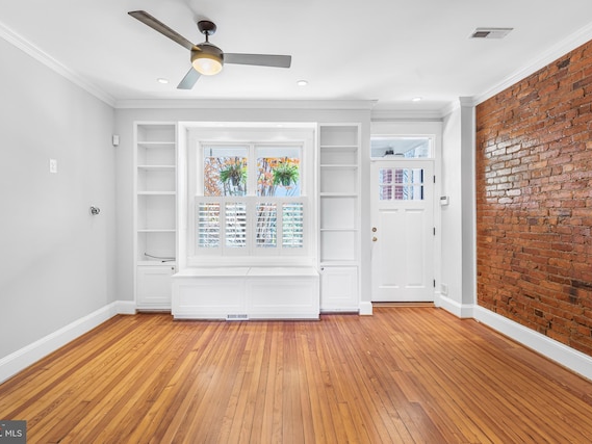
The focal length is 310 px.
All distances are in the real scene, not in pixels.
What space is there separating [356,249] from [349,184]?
87 centimetres

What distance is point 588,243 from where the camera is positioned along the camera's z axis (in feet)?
8.10

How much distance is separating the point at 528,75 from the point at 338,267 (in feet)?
9.06

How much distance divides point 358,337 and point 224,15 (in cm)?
308

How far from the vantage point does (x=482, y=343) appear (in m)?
3.11

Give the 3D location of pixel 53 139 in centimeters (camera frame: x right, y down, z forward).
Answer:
(-225, -76, 283)

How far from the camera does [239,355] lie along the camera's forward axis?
2789mm

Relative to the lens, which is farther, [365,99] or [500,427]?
[365,99]

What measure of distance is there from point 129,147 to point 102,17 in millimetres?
1886

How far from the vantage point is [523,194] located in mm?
3080

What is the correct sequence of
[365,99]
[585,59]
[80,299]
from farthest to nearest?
1. [365,99]
2. [80,299]
3. [585,59]

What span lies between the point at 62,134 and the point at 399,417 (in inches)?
145

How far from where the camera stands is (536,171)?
2934 millimetres

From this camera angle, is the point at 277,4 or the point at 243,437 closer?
the point at 243,437

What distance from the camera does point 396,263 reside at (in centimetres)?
439

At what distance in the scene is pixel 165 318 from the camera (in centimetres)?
372

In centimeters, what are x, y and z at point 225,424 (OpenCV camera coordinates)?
(-43, 122, 185)

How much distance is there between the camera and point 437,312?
4071 mm

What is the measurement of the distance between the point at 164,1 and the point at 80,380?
2781 millimetres

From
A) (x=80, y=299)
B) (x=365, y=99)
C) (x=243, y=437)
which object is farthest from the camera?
(x=365, y=99)

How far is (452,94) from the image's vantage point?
12.2 feet

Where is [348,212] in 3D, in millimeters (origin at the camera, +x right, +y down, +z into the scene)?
(692, -124, 4198)

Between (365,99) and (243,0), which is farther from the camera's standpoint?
(365,99)
